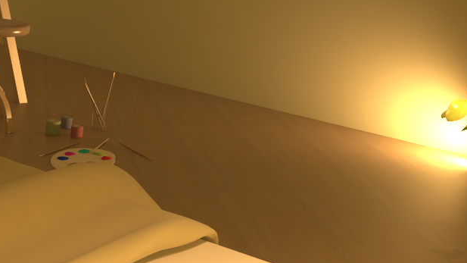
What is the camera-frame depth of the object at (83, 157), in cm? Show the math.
Edges: (50, 159), (114, 154)
Actual size parallel to the image plane ~ 30.7 cm
Size in pixels = sqrt((114 - 50)**2 + (159 - 154)**2) = 64 px
Focal length ~ 670 px
Depth = focal length * actual size / size in pixels = 670 * 30.7 / 64 = 321.4 cm
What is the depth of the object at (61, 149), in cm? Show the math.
Edges: (39, 155), (80, 141)
Actual size parallel to the image plane ~ 21.5 cm
Size in pixels = sqrt((80 - 39)**2 + (155 - 141)**2) = 43 px
Depth = focal length * actual size / size in pixels = 670 * 21.5 / 43 = 335.0 cm
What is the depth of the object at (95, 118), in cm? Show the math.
Edges: (105, 102), (105, 131)
Actual size parallel to the image plane ~ 15.9 cm
Size in pixels = 131 - 102 = 29 px
Depth = focal length * actual size / size in pixels = 670 * 15.9 / 29 = 367.3 cm
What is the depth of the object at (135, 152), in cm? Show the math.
Edges: (119, 143), (151, 160)
Actual size parallel to the image plane ~ 18.8 cm
Size in pixels = sqrt((151 - 119)**2 + (160 - 143)**2) = 36 px
Depth = focal length * actual size / size in pixels = 670 * 18.8 / 36 = 349.9 cm
